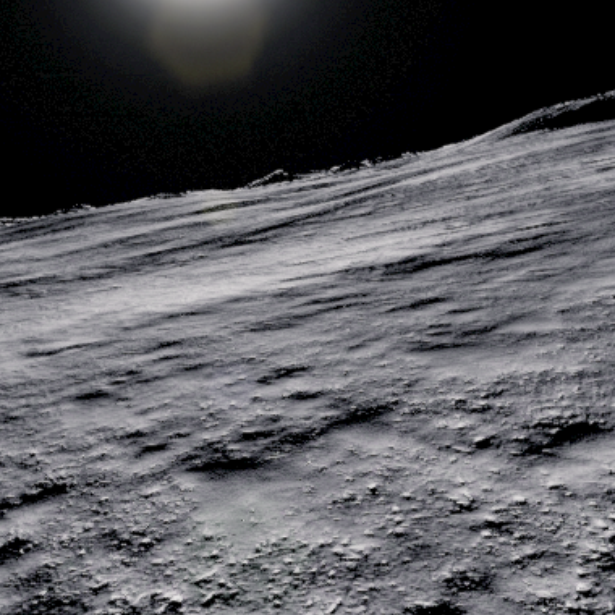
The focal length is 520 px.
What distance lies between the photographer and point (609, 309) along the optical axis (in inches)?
352

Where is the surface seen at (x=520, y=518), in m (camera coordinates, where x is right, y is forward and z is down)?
(1.65, 4.54, 1.67)

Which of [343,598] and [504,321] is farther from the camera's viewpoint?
[504,321]

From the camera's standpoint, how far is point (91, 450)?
270 inches

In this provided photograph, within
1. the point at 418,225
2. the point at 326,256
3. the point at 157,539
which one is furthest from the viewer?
the point at 418,225

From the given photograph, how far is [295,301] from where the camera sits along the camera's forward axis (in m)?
13.7

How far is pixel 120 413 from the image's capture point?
7989 millimetres

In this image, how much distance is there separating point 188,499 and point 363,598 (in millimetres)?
2223

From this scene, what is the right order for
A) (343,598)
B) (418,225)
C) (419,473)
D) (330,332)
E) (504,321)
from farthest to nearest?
1. (418,225)
2. (330,332)
3. (504,321)
4. (419,473)
5. (343,598)

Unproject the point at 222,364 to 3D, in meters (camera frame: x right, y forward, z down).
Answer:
(-1.62, 9.59, 1.07)

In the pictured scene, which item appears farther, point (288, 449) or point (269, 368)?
point (269, 368)

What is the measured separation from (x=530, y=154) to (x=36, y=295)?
1293 inches

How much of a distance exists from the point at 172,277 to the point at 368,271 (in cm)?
1018

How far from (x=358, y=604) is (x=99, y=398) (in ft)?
20.9

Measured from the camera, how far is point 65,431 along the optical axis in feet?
25.0

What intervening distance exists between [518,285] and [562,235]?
4426mm

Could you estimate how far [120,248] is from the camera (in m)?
37.7

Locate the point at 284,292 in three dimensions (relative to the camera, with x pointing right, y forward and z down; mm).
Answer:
(-759, 15191, -456)

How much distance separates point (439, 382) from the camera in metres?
7.38

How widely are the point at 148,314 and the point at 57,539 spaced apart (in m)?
10.8

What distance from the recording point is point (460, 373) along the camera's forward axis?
7.58m

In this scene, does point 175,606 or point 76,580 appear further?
point 76,580

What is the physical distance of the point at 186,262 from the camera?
1028 inches
